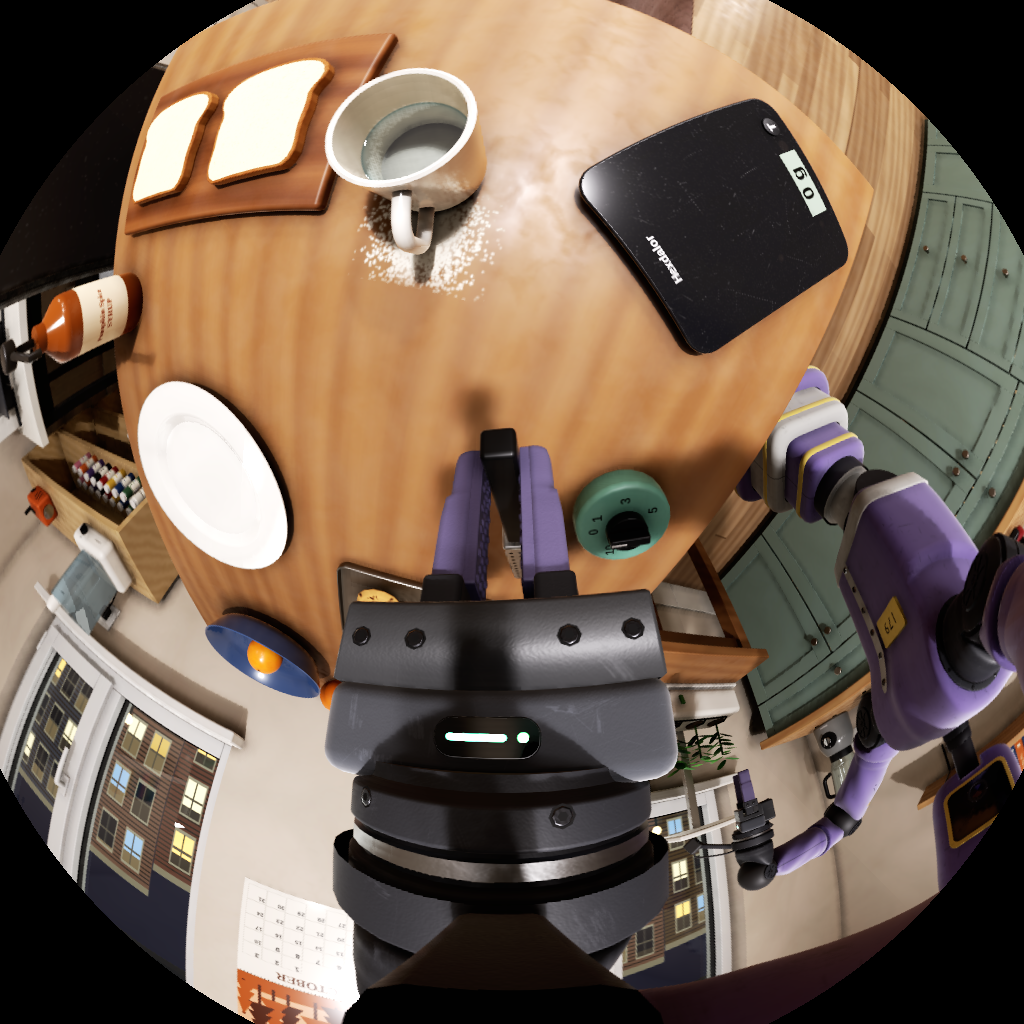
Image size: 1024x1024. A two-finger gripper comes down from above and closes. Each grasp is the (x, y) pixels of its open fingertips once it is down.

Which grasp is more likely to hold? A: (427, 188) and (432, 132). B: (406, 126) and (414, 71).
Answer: B

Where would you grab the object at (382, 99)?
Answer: [[357, 198], [493, 120]]

